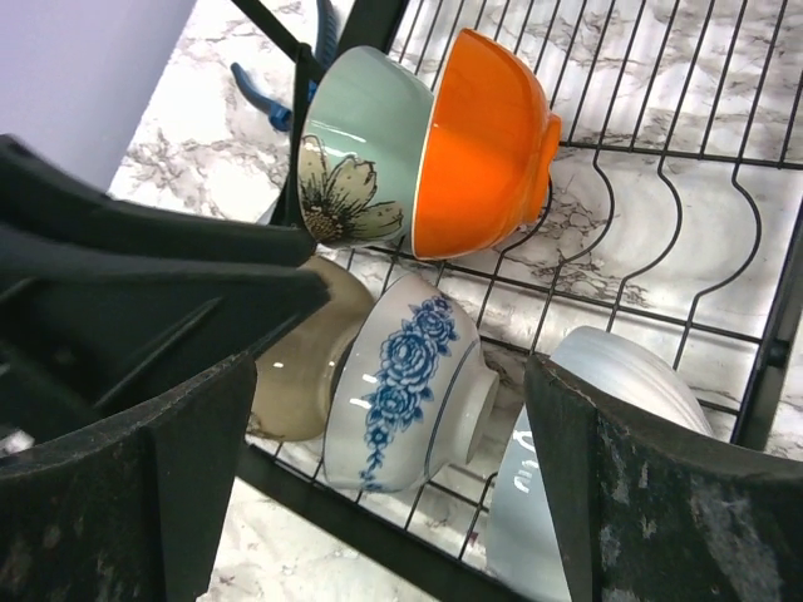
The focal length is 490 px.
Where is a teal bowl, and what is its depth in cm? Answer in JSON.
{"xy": [364, 134], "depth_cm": 24.9}
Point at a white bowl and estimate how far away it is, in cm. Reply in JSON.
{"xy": [417, 385], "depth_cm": 21.0}
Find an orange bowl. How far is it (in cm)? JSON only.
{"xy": [492, 143], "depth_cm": 21.5}
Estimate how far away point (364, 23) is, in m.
0.412
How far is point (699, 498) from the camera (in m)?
0.060
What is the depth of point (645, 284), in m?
0.281
